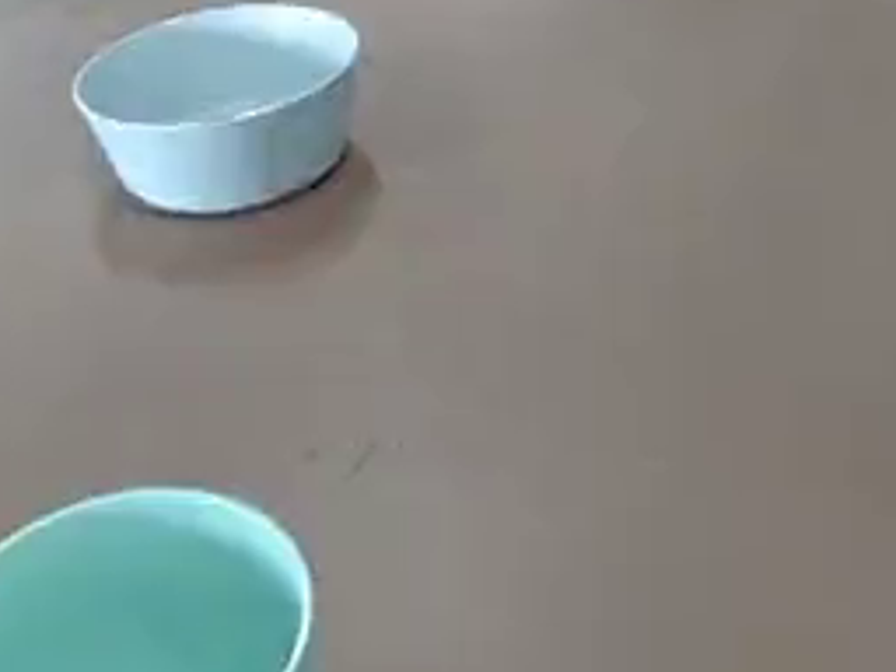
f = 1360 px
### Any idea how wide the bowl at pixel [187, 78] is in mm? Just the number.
111

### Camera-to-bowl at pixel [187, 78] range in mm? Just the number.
598

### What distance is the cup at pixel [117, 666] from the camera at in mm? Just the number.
308

